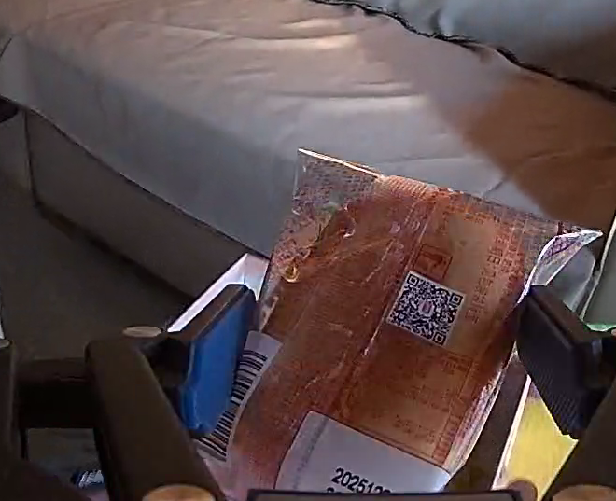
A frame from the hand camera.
The spot at x=313, y=437 sits 132 millimetres from the camera.
The distance from the camera to the spot at x=332, y=313 is 138 millimetres.
The picture puts the spot at x=295, y=94 at a depth of 1022 millimetres.
